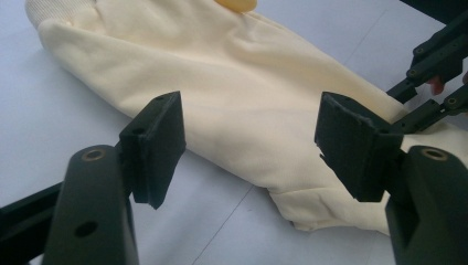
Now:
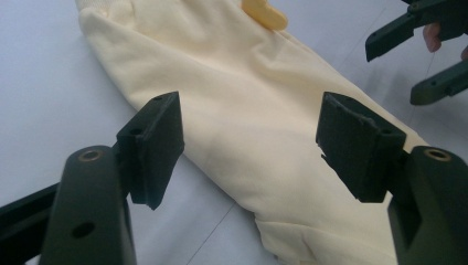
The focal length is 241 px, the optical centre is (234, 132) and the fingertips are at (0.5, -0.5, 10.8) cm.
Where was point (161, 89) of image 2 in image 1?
[151, 91]
